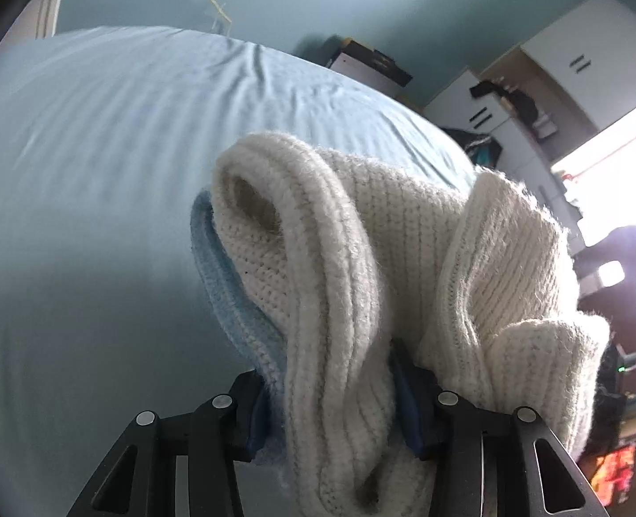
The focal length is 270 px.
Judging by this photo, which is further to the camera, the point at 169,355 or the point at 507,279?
the point at 169,355

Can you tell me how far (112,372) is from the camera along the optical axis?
0.160m

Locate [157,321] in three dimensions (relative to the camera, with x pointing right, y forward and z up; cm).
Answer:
(-13.7, 19.9, -5.1)

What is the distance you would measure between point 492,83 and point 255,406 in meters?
1.554

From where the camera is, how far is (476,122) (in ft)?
3.469

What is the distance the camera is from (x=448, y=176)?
0.594 m

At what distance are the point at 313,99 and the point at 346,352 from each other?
0.507 meters

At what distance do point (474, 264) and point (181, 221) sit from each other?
0.824 feet

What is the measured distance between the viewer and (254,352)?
0.091 metres

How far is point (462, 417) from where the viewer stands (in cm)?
6.1

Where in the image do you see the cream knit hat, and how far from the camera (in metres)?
(331,305), 0.076 metres

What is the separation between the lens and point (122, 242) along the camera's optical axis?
20.7 cm

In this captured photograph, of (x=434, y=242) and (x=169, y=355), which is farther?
(x=169, y=355)

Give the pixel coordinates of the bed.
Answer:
(88, 189)

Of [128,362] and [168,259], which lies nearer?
[128,362]

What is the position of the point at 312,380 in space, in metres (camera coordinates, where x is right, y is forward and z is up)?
(-0.002, 0.074, -0.036)

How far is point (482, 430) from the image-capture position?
2.21 inches

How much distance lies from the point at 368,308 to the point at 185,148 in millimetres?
305

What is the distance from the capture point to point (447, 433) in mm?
59
